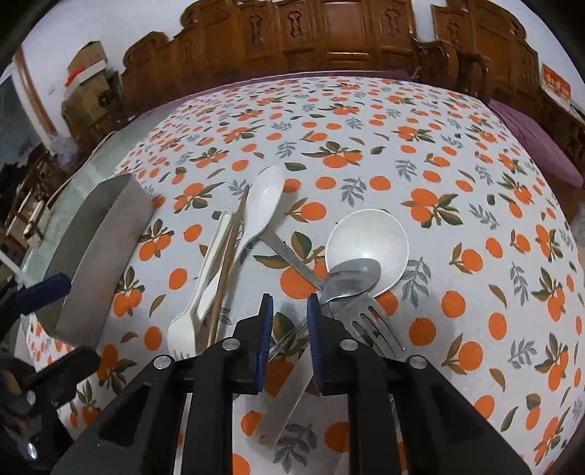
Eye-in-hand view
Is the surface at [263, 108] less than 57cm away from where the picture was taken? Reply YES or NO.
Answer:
YES
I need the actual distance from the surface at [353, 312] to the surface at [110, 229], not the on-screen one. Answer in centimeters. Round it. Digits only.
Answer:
23
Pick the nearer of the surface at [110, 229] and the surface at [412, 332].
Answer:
surface at [412, 332]
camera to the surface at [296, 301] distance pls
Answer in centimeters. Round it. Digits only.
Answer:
15
